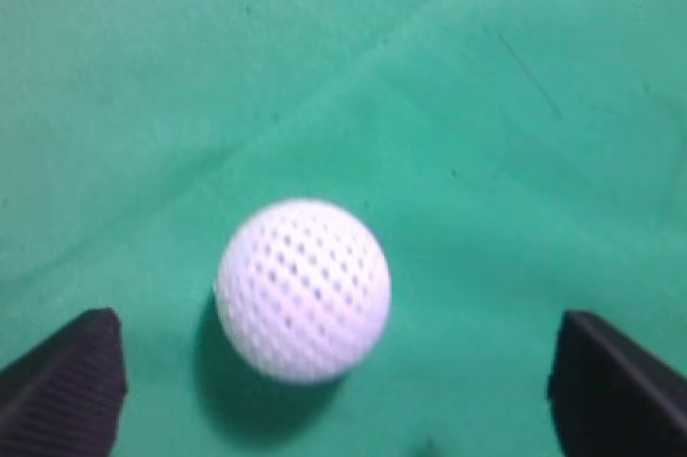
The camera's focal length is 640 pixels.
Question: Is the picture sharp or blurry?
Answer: The picture is somewhat soft and blurry, with little fine detail.

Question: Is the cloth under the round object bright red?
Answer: No, the surface under it is green.

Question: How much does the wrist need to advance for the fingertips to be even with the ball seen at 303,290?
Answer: Close to 1.2 cm.

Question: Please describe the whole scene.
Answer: A pale, whitish-pink ball with a pattern of small dark dots or dimples sits on a green surface that looks like cloth. Two dark gripper fingers show at the lower left and lower right edges, and the ball casts a shadow on the surface.

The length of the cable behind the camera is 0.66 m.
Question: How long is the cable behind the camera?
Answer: The cable is 0.66 m long.

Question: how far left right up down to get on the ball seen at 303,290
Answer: Needs 0.8 cm to the left and 0.7 cm up to point at the ball seen at 303,290.

